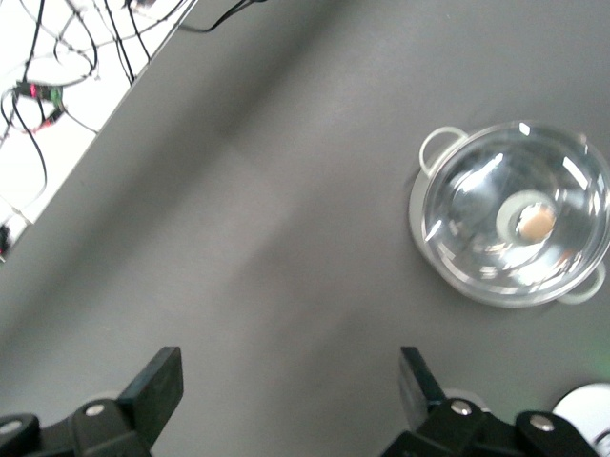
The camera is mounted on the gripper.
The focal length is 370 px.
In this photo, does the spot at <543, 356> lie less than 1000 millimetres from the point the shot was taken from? yes
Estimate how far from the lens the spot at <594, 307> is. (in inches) 23.9 inches
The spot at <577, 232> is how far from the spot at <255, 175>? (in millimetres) 489 millimetres
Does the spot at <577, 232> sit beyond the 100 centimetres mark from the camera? no
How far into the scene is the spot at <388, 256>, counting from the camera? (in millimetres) 640 millimetres
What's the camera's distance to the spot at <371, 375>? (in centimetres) 67.8 centimetres
